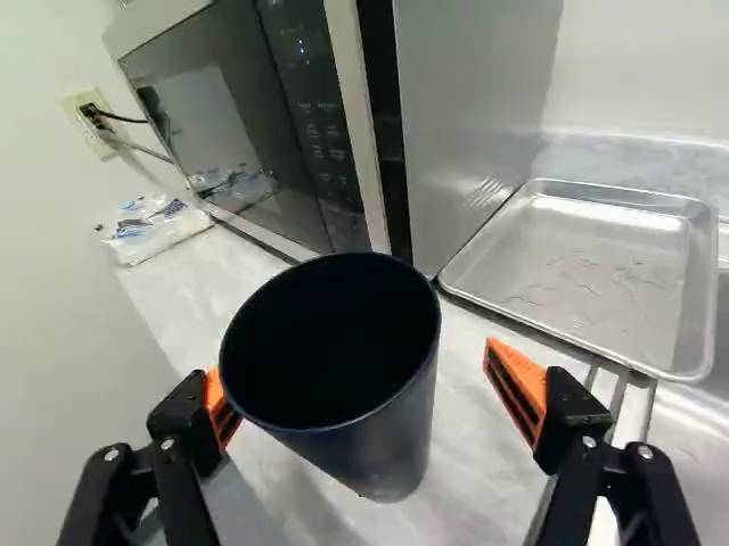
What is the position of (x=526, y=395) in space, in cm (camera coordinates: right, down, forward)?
(6.9, 5.1, 12.2)

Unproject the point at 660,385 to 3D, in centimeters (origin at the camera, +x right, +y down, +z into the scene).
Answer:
(22.6, 8.0, 20.5)

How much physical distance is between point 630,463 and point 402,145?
0.659ft

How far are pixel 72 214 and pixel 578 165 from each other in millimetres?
867

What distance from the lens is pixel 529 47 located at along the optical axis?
27.6cm

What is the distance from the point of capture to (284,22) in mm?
160

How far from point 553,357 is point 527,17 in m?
0.324

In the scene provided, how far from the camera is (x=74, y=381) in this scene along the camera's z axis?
0.559 metres

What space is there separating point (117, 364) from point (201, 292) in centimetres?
44.9

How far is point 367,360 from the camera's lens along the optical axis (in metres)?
0.176

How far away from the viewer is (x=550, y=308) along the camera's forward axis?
0.275m

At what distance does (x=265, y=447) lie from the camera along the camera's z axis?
224mm

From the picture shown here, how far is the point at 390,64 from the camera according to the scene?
0.504 ft

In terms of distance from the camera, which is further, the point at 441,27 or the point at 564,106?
the point at 564,106

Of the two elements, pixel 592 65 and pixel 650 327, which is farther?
pixel 592 65

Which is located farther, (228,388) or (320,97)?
(320,97)

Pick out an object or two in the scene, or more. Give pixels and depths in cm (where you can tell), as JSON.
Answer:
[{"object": "bag", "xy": [165, 231], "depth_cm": 47.1}, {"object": "counter", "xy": [206, 298], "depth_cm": 37.2}, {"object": "microwave", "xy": [206, 102]}]

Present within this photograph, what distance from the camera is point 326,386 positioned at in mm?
174
